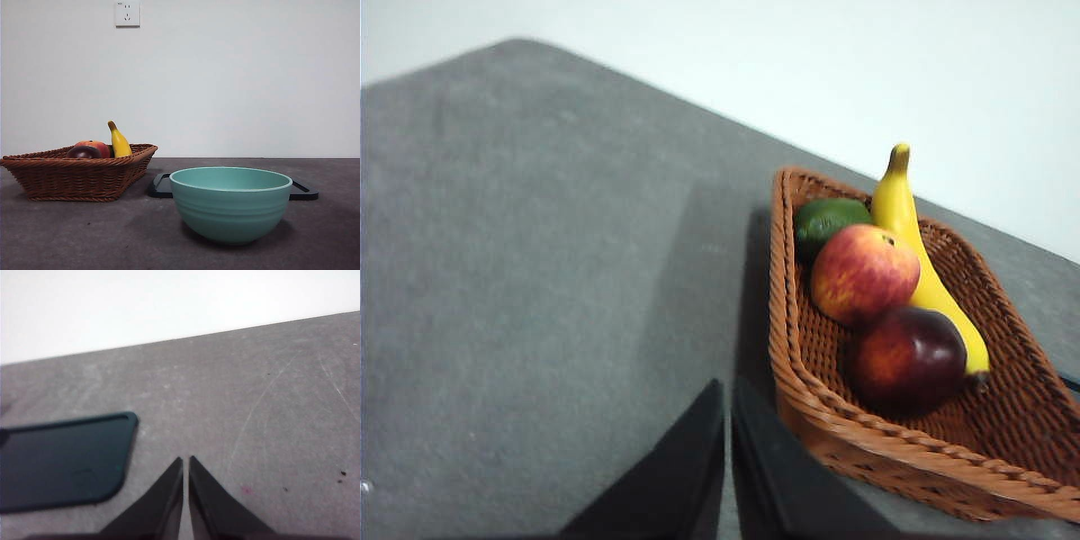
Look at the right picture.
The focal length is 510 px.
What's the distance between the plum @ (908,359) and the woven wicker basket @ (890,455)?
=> About 7.4 cm, straight-line.
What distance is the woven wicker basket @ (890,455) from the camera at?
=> Around 22.0 cm.
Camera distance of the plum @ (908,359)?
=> Around 28.0 cm.
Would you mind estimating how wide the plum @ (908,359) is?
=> Probably around 6.6 cm.
